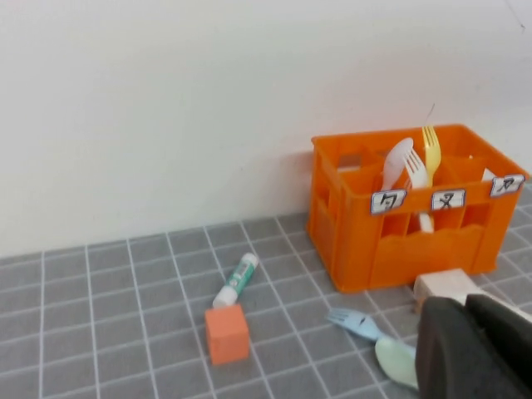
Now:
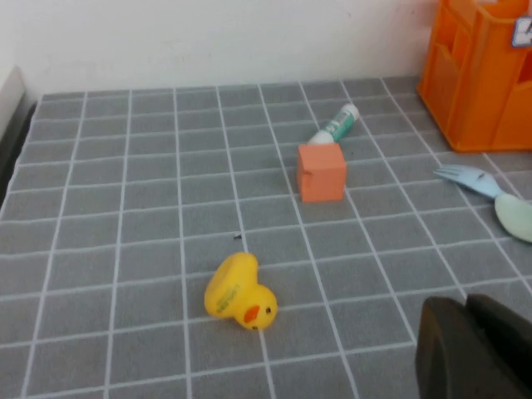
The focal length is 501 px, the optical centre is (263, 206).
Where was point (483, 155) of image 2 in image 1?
[364, 292]
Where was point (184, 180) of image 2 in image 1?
[100, 354]
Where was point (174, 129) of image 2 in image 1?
[87, 294]
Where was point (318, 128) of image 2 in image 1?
[224, 278]
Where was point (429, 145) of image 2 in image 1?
[319, 287]
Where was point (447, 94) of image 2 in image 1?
[329, 242]
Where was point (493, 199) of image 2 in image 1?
[374, 342]
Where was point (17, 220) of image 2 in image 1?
out of view
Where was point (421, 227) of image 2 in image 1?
[317, 378]
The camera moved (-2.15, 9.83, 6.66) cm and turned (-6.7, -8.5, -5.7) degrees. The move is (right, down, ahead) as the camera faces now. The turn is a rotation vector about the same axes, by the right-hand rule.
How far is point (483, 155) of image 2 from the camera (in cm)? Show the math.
Same point in image 1: (364, 292)
Lens distortion: small
Without the rotation = (364, 292) rotated by (6.7, 8.5, 5.7) degrees = (436, 248)
Disparity in y = 248 − 155 = 93 px
Pixels from centre = 248 − 206 = 42 px
Depth = (focal length × move down − pixels from centre × move ahead) / disparity = (501 × 9.83 − 42 × 6.66) / 93 = (4924.83 − 279.72) / 93 = 4645.11 / 93 = 49.9 cm
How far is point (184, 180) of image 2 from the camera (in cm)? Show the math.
Same point in image 1: (100, 354)
Lens distortion: small
Without the rotation = (100, 354) rotated by (6.7, 8.5, 5.7) degrees = (172, 276)
Disparity in y = 276 − 180 = 96 px
Pixels from centre = 276 − 206 = 70 px
Depth = (focal length × move down − pixels from centre × move ahead) / disparity = (501 × 9.83 − 70 × 6.66) / 96 = (4924.83 − 466.2) / 96 = 4458.63 / 96 = 46.4 cm
